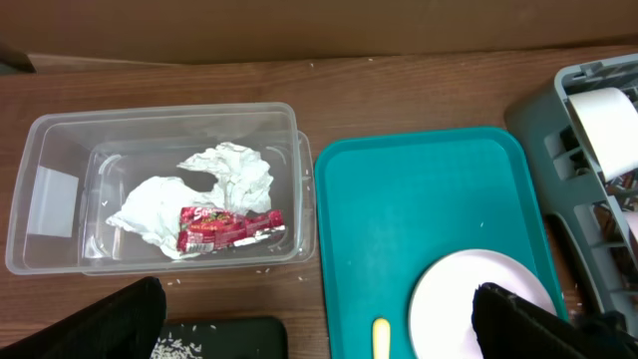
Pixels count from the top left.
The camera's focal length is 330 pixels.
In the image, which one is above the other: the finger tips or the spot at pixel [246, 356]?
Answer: In the image, the finger tips are above the spot at pixel [246, 356].
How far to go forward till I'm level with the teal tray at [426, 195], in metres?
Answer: The forward offset of the teal tray at [426, 195] from the gripper's fingertips along the approach axis is 0.34 m.
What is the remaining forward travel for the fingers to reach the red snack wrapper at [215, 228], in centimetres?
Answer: Looking down the gripper's axis, the fingertips are behind the red snack wrapper at [215, 228] by 27 cm.
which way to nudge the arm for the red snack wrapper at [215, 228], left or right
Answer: To bring the tool in line with the red snack wrapper at [215, 228], nudge it left.
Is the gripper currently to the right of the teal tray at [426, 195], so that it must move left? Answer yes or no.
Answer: No.
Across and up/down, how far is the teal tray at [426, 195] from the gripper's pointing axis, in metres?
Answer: To center the teal tray at [426, 195] on the tool axis, the gripper moves 0.15 m to the right and 0.15 m down.
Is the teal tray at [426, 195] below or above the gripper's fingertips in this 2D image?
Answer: The teal tray at [426, 195] appears above the gripper's fingertips in the 2D image.
